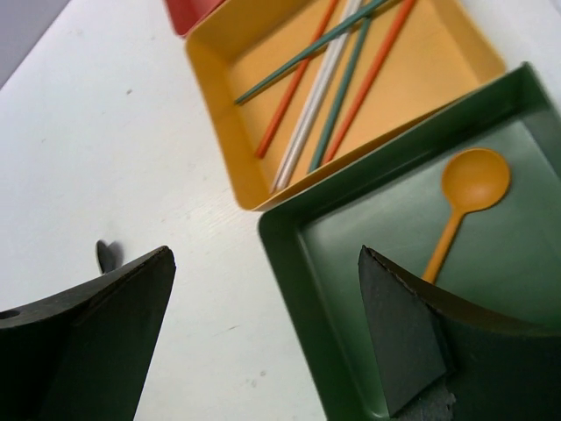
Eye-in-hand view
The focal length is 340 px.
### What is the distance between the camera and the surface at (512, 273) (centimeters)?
~23.3 centimeters

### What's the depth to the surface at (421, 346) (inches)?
~3.3 inches

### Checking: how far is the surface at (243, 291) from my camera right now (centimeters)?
~34.0 centimeters

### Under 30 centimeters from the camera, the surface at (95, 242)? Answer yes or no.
No

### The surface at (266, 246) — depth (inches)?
~10.4 inches

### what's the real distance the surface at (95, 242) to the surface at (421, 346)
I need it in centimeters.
~47.2 centimeters

